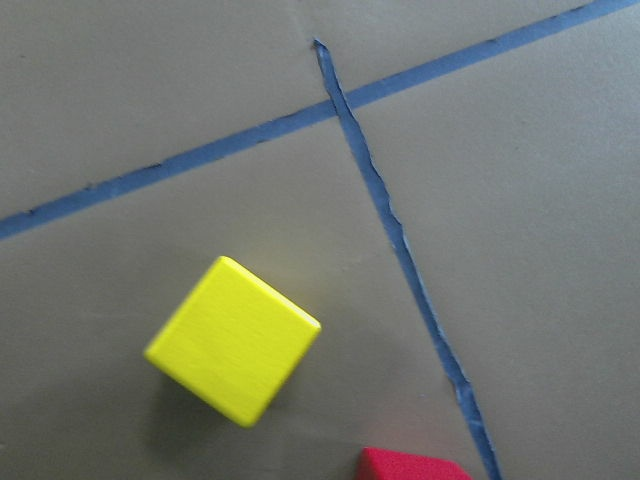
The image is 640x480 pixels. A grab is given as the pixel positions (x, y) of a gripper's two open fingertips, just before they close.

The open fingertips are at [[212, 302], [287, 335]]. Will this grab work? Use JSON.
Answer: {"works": false, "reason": "too_narrow"}

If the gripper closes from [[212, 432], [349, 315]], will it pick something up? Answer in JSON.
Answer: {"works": true}

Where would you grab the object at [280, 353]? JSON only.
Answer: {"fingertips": [[174, 286], [305, 381]]}

